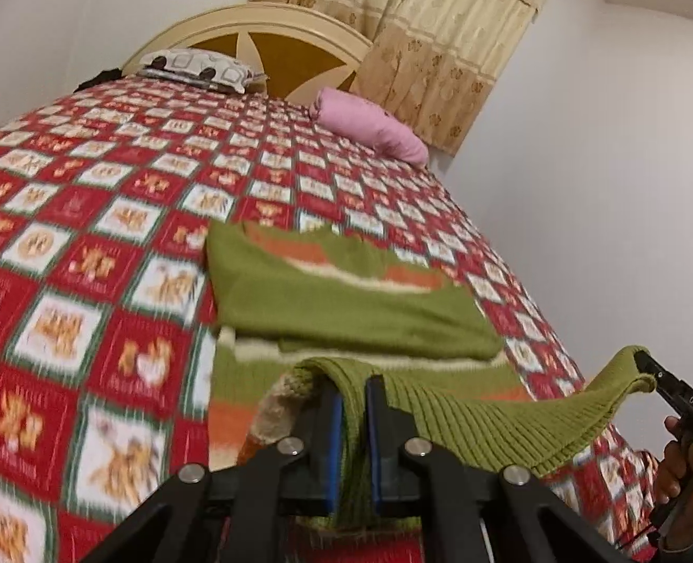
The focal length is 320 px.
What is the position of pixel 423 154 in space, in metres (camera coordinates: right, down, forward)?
(0.353, -0.592, 1.374)

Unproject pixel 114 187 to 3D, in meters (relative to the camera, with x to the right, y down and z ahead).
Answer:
(-0.338, -0.143, 0.363)

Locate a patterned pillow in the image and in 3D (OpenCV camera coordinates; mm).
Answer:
(196,69), at (-668, -956, 1085)

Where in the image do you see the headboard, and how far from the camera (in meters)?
[259, 35], 1.289 meters

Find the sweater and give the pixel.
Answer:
(353, 307)

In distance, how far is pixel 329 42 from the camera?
136.8 centimetres

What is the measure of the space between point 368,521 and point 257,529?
0.059m

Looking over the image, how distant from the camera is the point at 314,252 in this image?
441 mm

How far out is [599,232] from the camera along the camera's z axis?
3.349 feet

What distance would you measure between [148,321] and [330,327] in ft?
0.573

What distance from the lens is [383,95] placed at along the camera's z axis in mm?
1576

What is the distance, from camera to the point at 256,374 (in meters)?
0.250

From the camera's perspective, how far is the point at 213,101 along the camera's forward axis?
3.224 feet

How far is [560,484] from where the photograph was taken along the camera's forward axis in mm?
275

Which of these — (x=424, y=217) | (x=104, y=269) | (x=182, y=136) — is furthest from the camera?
(x=424, y=217)

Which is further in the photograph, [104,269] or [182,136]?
[182,136]

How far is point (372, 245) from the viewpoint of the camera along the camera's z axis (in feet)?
1.774

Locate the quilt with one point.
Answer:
(75, 271)

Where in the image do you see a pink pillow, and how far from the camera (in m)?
(369, 124), 1.253 m

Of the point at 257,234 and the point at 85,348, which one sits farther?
the point at 257,234

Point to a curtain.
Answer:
(442, 35)

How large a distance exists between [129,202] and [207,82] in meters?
1.113

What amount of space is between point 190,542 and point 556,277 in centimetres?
153.2
